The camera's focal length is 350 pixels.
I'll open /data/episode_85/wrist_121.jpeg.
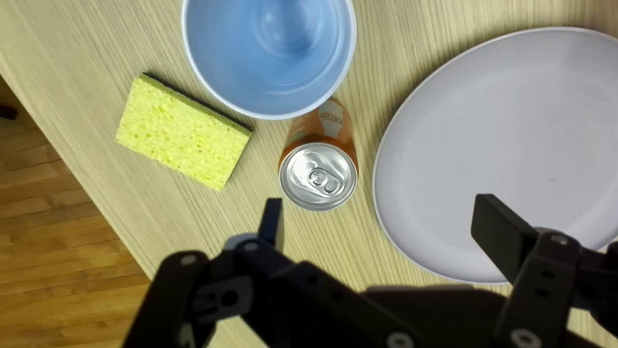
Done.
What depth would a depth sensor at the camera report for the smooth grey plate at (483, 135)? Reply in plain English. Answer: Looks like 32.6cm.
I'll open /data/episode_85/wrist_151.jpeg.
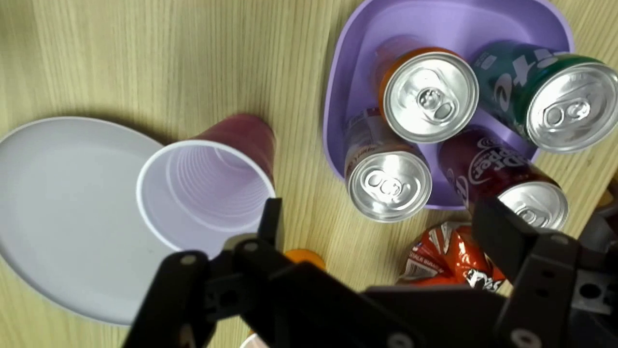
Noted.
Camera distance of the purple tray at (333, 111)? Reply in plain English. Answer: 30.3cm.
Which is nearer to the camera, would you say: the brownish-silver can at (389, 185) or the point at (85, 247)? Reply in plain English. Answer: The brownish-silver can at (389, 185), by the look of it.
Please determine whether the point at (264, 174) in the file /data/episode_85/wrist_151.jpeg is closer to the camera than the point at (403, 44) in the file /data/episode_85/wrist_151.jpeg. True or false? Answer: true
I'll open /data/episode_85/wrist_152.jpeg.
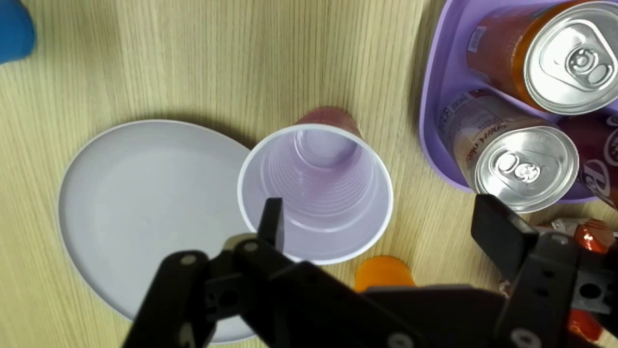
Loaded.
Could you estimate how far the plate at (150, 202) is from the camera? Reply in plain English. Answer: Looks like 36.2cm.
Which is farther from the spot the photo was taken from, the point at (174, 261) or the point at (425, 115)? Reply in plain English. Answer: My answer is the point at (425, 115).
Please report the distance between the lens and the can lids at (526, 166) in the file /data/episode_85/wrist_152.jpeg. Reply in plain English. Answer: Maybe 19.7cm.
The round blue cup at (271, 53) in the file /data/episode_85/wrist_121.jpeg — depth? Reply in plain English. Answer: Estimated at 29.7cm.
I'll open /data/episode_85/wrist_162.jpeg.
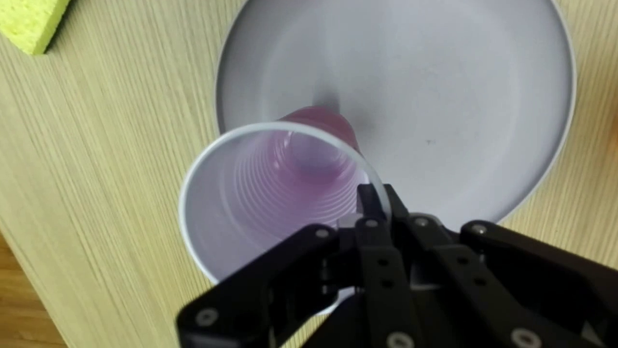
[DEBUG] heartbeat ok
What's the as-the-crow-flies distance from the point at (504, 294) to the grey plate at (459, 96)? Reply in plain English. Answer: ~21.1cm
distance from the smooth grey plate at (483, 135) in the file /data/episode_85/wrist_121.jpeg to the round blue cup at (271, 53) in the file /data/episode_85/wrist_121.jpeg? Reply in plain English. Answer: 20.6cm or so.
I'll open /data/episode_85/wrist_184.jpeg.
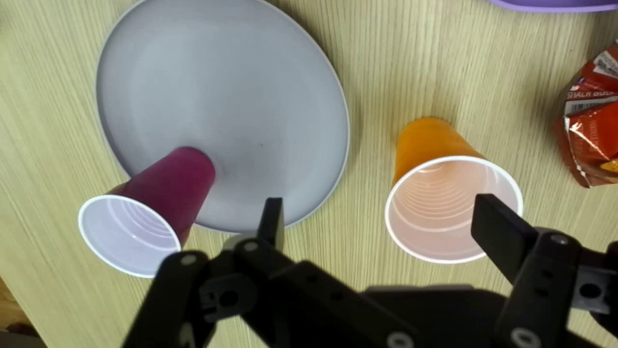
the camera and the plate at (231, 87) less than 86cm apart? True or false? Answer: true
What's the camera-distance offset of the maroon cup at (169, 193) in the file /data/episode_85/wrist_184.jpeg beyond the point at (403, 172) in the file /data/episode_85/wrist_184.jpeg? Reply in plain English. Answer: Around 6.4cm, I think.
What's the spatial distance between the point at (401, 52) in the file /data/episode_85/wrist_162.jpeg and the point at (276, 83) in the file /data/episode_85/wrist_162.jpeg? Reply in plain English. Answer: About 9.8cm apart.
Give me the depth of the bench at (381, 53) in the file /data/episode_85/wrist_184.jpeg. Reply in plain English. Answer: It's 31.9cm away.
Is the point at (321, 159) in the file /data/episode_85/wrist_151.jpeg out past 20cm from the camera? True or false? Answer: true
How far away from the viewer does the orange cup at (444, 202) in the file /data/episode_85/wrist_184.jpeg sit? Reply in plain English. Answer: It's roughly 31.2cm from the lens.
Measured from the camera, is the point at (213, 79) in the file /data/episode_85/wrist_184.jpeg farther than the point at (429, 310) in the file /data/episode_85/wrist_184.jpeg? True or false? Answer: true
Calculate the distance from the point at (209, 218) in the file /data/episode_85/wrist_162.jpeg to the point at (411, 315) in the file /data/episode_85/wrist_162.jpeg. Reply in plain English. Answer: Estimated: 10.8cm.
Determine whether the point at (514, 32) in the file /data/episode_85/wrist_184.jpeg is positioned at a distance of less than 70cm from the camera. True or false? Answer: true
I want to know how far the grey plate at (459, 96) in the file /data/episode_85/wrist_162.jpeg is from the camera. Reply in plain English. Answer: Estimated at 26.6cm.
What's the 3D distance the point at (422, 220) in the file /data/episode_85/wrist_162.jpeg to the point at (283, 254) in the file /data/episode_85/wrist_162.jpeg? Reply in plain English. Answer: 5.4cm or so.
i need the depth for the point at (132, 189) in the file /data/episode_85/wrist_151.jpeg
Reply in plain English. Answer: Close to 36.5cm.
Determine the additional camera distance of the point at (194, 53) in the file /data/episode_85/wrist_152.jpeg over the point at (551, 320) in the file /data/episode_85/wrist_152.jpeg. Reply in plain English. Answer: I'd say 22.8cm.
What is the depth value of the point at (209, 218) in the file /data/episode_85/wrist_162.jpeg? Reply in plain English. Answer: Depth: 16.1cm.
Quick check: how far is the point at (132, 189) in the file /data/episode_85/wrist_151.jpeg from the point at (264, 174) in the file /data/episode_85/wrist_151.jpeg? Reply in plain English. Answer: That's roughly 21.9cm.
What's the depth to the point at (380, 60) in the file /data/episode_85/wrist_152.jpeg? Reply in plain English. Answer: 28.9cm.
